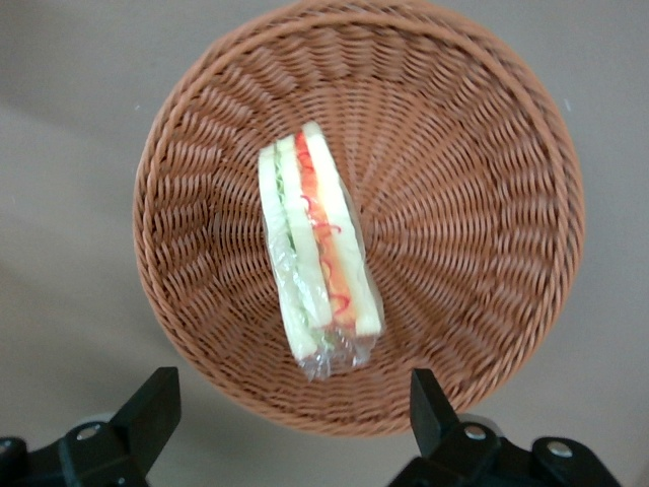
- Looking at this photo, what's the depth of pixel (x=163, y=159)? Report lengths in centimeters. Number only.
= 25.6
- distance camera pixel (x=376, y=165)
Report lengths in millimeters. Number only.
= 283
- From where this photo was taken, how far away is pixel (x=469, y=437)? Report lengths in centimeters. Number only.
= 10.2
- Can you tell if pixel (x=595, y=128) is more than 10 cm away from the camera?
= yes
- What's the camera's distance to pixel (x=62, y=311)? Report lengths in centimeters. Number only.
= 33.4
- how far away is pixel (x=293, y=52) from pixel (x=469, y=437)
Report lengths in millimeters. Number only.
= 235
